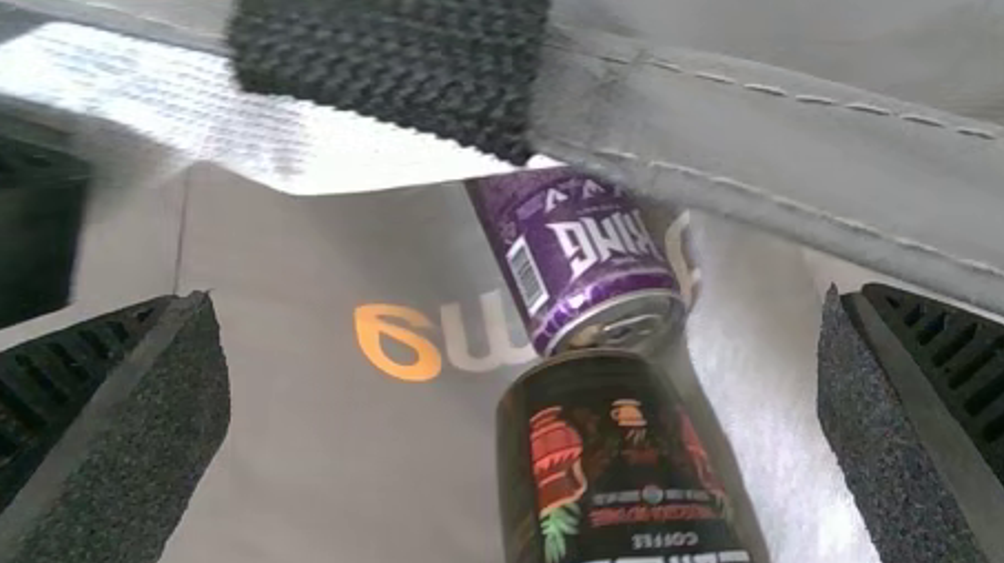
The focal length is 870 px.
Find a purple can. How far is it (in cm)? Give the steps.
Position in the image: (590, 280)
Opposite edges: (510, 286), (646, 227)
Size in the image = √((646 - 510)² + (286 - 227)²) = 148 px
Actual size ≈ 5.1 cm
Distance = focal length × actual size / size in the image = 870 × 5.1 / 148 = 30.0 cm
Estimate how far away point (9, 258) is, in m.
0.102
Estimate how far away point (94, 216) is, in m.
0.110
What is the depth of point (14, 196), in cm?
9.7
